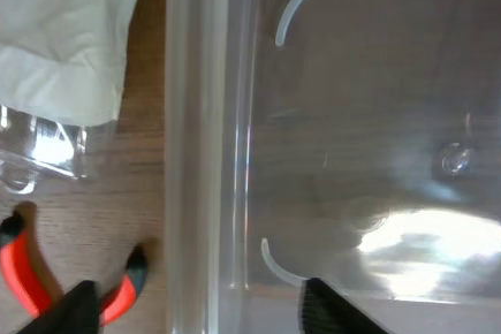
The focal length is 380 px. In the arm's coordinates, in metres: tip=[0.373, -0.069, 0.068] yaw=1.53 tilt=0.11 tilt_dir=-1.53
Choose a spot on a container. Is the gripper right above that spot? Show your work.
Container: pixel (370, 78)
Spot straight below the gripper: (221, 163)
Offset right in the picture ≈ 0.056 m
Offset up in the picture ≈ 0.040 m
Picture right, in the arm's axes = (cos(yaw), sin(yaw)) = (cos(1.53), sin(1.53)) = (0.041, 0.999)
Picture up, in the arm's axes = (-sin(yaw), cos(yaw)) = (-0.999, 0.041)
Move = offset right × picture right + offset up × picture up = 0.056 × (0.041, 0.999) + 0.040 × (-0.999, 0.041) = (-0.038, 0.058) m
New position = tip + move = (0.373, -0.069) + (-0.038, 0.058) = (0.335, -0.011) m
Length of the move = √((-0.038)² + 0.058²) = 0.069 m
Lined up (within 0.02 m)? 0.069 ≥ 0.02, so no
